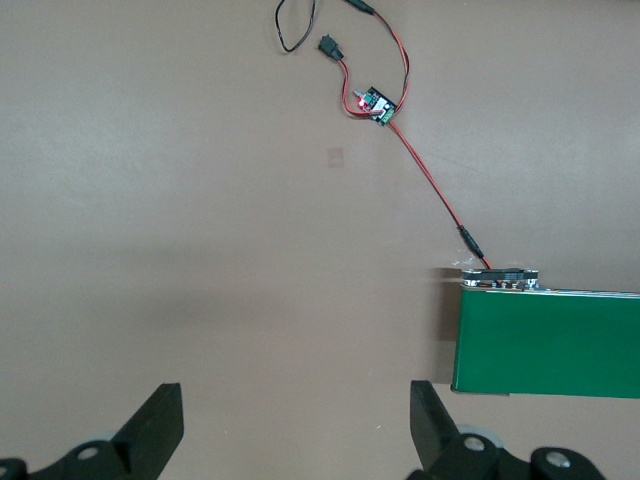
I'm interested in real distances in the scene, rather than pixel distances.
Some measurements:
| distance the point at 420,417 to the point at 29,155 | 67.3 cm |
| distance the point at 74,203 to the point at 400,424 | 62.0 cm |
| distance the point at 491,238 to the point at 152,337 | 55.2 cm |
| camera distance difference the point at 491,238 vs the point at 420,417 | 46.1 cm |
